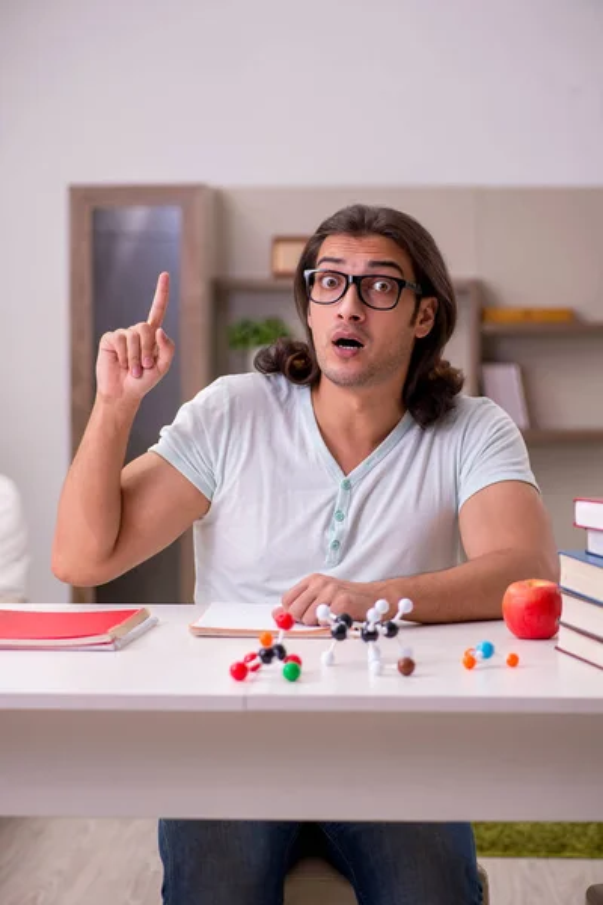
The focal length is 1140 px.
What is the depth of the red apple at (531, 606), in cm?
139.2
